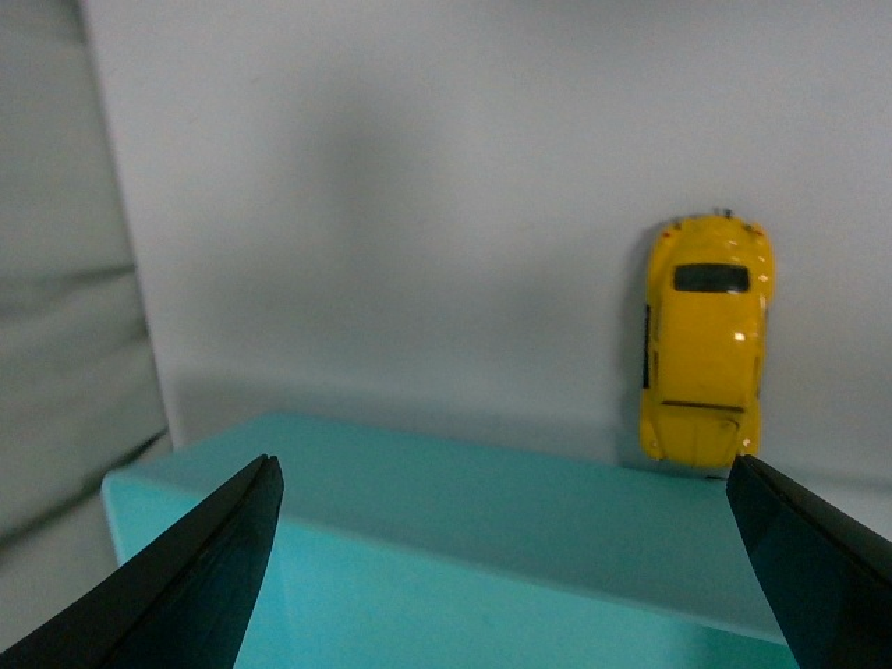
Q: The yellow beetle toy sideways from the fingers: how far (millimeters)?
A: right: 84 mm
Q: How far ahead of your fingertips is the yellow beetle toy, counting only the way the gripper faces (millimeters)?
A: 94 mm
